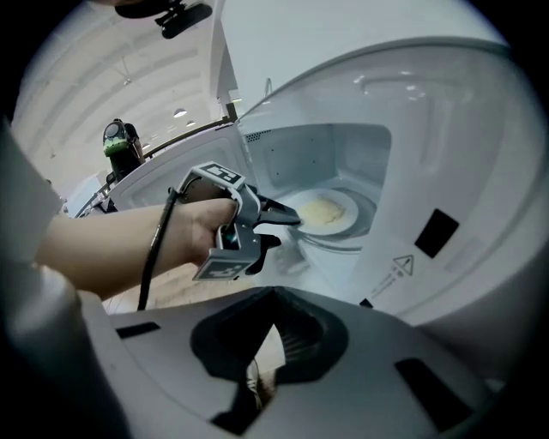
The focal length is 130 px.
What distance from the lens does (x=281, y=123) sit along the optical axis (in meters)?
0.111

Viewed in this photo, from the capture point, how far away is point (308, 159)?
34.7 centimetres

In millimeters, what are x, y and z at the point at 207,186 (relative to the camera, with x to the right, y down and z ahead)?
(-90, -46, 156)

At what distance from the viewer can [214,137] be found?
23.0cm

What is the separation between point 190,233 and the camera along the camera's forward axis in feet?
0.412

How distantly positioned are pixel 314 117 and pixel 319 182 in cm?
33.7

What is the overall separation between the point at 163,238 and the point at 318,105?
0.175 m

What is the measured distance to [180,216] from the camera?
122 millimetres

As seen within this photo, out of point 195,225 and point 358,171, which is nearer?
point 195,225

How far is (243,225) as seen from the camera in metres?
0.150

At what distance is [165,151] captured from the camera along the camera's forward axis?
20.3 cm

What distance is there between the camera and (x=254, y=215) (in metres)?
0.157

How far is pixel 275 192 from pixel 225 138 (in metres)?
0.189

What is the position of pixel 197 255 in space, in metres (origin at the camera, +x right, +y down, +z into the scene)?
(-0.087, 0.038, 0.130)

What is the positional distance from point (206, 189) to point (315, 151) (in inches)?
12.60

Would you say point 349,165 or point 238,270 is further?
point 349,165
